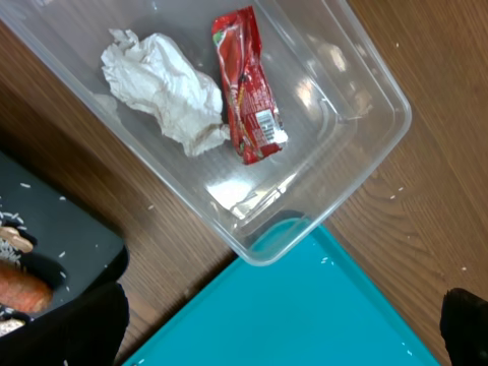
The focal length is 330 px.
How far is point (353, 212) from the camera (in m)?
0.39
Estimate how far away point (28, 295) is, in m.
0.28
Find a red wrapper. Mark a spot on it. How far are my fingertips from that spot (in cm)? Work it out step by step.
Where the fingertips would meet: pixel (282, 300), depth: about 9.5 cm
Red wrapper: pixel (258, 136), depth: about 31.6 cm
Ahead = object depth - fingertip depth = 31.6 - 9.5 = 22.1 cm
Right of the fingertips: about -2.5 cm
Down from the fingertips: about -7.9 cm
Straight-line distance = sqrt(ahead^2 + right^2 + down^2) = sqrt(22.1^2 + (-2.5)^2 + (-7.9)^2) = 23.6 cm
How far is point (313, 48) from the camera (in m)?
0.33
